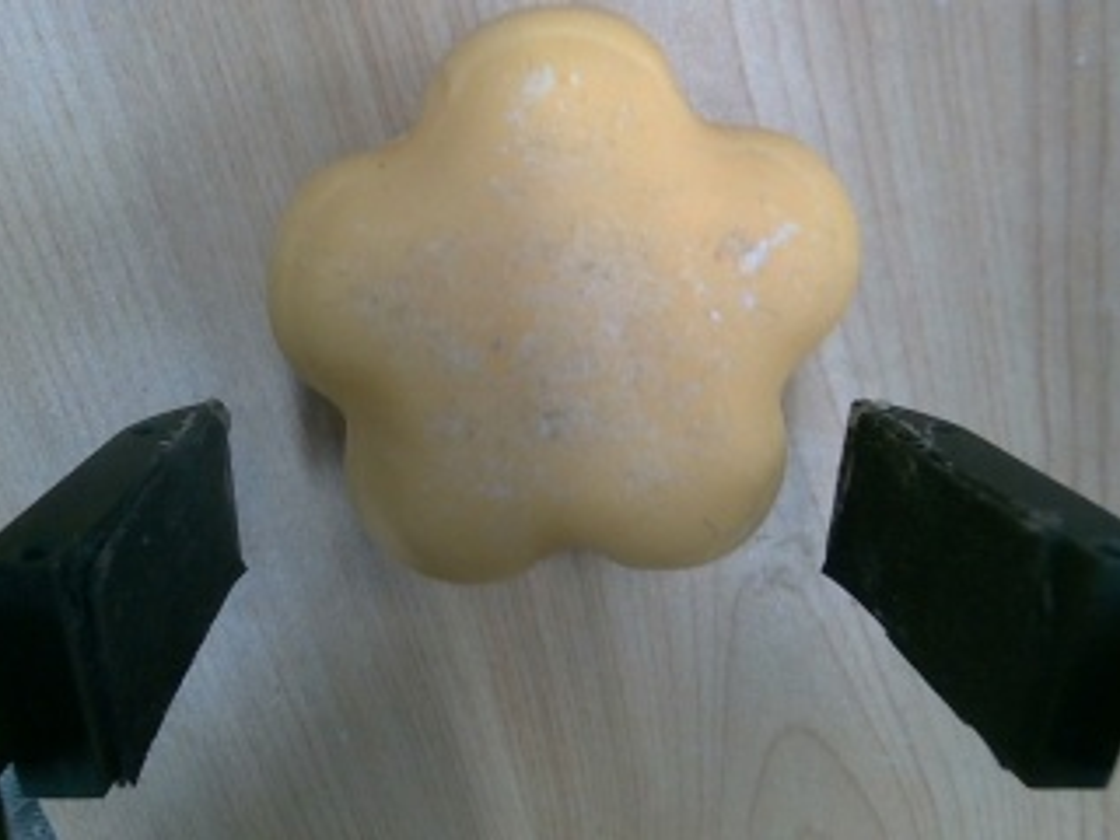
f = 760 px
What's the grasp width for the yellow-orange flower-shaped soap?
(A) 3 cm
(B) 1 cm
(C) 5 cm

C

